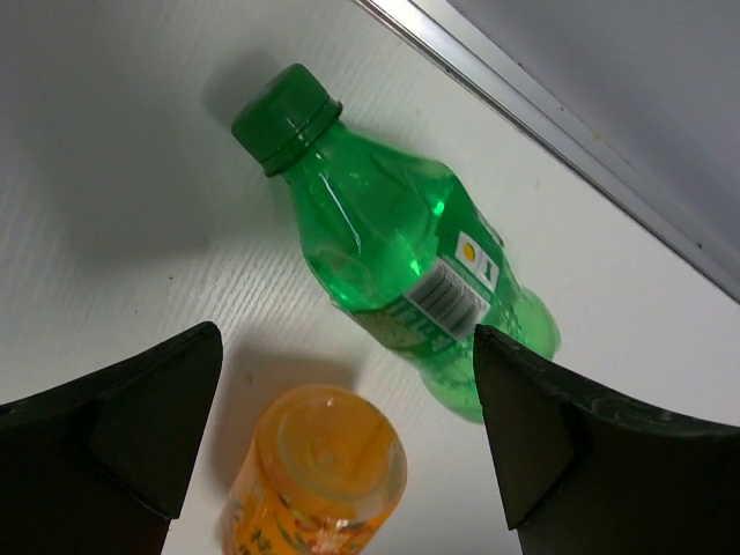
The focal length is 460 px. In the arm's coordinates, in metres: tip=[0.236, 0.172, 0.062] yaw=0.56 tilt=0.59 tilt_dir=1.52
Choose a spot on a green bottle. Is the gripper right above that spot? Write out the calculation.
Green bottle: pixel (393, 243)
Where the gripper would land: (306, 274)
Error right in the image ≈ 0.015 m
Error up in the image ≈ 0.031 m
Image right, in the arm's axes = (cos(yaw), sin(yaw)) = (cos(0.56), sin(0.56)) = (0.847, 0.531)
Image up, in the arm's axes = (-sin(yaw), cos(yaw)) = (-0.531, 0.847)
Move = error right · image right + error up · image up = 0.015 · (0.847, 0.531) + 0.031 · (-0.531, 0.847) = (-0.004, 0.034) m
New position = tip + move = (0.236, 0.172) + (-0.004, 0.034) = (0.232, 0.206) m
Length of the move = √((-0.004)² + 0.034²) = 0.034 m
Lined up (within 0.02 m)? 0.034 ≥ 0.02, so no
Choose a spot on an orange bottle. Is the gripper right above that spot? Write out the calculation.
Orange bottle: pixel (318, 474)
Where the gripper would land: (306, 274)
Error right in the image ≈ -0.013 m, ignoring height (the point only appears right of the landing spot because of the viewpoint)
Error up in the image ≈ -0.054 m
Image right, in the arm's axes = (cos(yaw), sin(yaw)) = (cos(0.56), sin(0.56)) = (0.847, 0.531)
Image up, in the arm's axes = (-sin(yaw), cos(yaw)) = (-0.531, 0.847)
Move = error right · image right + error up · image up = -0.013 · (0.847, 0.531) + (-0.054) · (-0.531, 0.847) = (0.018, -0.053) m
New position = tip + move = (0.236, 0.172) + (0.018, -0.053) = (0.254, 0.119) m
Length of the move = √(0.018² + (-0.053)²) = 0.056 m
Lined up (within 0.02 m)? 0.056 ≥ 0.02, so no
